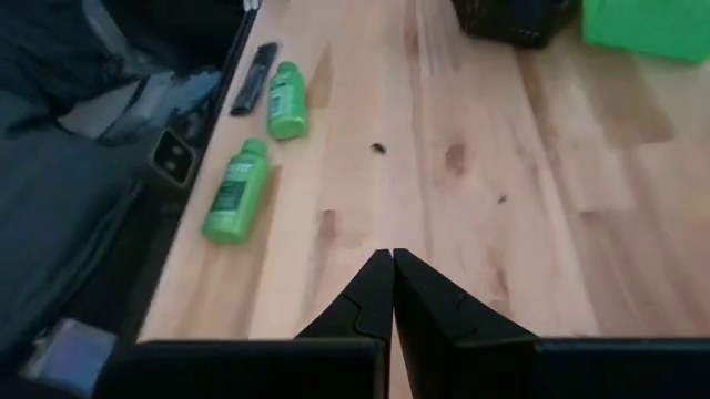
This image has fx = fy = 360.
If you counted objects on each side of the photo's vertical midline, which side's count, left or right, would leave out the green basket at (655, 27)?
Answer: Left
Suppose the planner flips the frame vertically. Which side, left or right, holds the green mini bottle at (235, 205)?
Answer: Left
